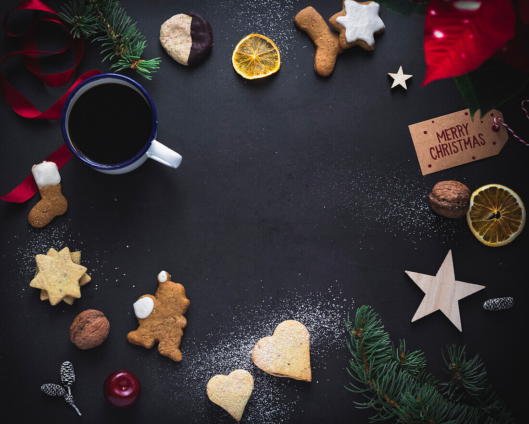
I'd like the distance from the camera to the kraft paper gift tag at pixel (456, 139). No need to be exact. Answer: 59cm
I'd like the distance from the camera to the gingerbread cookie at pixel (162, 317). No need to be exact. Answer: 56cm
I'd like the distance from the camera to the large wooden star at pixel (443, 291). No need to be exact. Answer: 58cm
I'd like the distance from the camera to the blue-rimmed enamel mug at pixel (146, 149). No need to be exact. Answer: 53cm
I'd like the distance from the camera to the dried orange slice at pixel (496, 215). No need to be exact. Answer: 58cm
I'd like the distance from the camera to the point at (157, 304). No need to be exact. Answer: 57cm
